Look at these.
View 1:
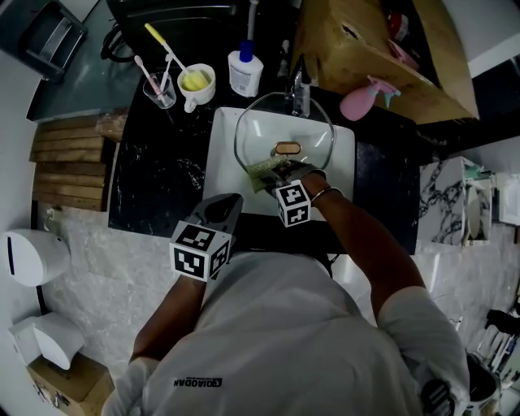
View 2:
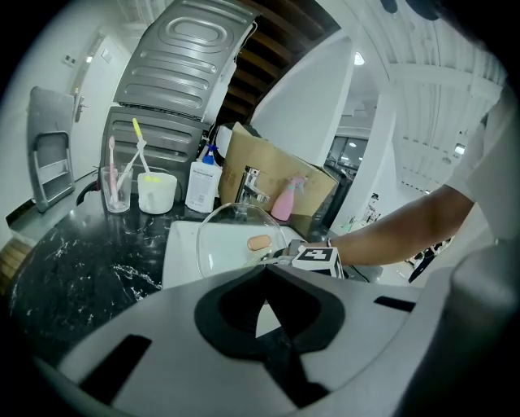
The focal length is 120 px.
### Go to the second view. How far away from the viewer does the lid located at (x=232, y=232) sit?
37.1 centimetres

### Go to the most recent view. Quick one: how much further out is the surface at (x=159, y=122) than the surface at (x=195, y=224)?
7.0 centimetres

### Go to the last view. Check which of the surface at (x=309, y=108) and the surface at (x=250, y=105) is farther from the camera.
the surface at (x=250, y=105)

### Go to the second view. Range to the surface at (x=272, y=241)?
40.3 centimetres

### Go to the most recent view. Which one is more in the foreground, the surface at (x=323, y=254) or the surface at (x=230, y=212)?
the surface at (x=323, y=254)

